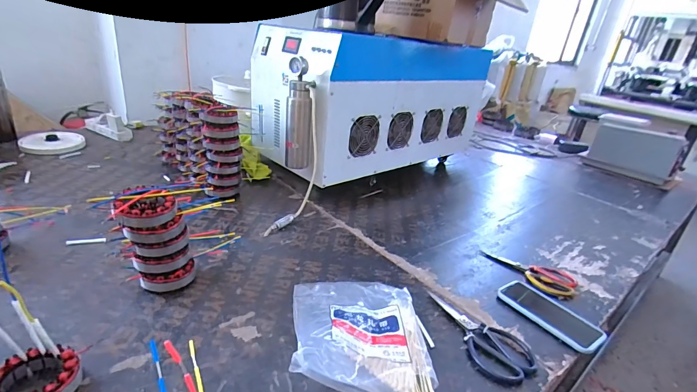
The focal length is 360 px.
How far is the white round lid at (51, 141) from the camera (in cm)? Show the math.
Edges: (17, 145), (85, 140)
True size parallel to the image plane ≈ 21.0 cm
Apparent size = √((85 − 17)² + (145 − 140)²) = 68 px
Distance = focal length × true size / apparent size = 360 × 21.0 / 68 = 111.2 cm
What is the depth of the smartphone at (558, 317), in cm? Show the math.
Edges: (501, 286), (599, 347)
True size parallel to the image plane ≈ 20.8 cm
Apparent size = √((599 − 501)² + (347 − 286)²) = 115 px
Distance = focal length × true size / apparent size = 360 × 20.8 / 115 = 65.1 cm
